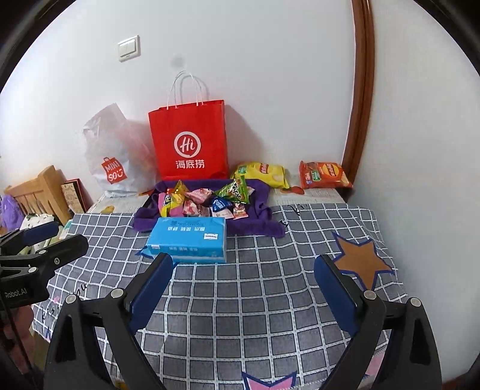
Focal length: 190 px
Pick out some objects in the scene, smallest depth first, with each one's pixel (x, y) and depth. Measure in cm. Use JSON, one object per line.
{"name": "blue cardboard box", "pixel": [202, 240], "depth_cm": 33.6}
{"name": "purple towel", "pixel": [259, 222], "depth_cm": 41.2}
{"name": "yellow snack packet", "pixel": [173, 201], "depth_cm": 43.2}
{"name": "pink snack packet", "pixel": [190, 208], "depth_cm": 44.3}
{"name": "green snack bag", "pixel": [237, 191], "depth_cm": 45.6}
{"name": "blue snack packet", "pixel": [218, 203], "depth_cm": 46.6}
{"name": "pink snack packet", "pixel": [199, 196], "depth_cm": 46.9}
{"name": "white plastic bag", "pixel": [120, 155], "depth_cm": 47.2}
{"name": "pink snack packet", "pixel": [239, 211], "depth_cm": 47.3}
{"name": "red paper bag", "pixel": [189, 139], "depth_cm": 50.7}
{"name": "yellow chip bag", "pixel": [274, 175], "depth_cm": 59.9}
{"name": "orange chip bag", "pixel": [313, 175], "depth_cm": 60.5}

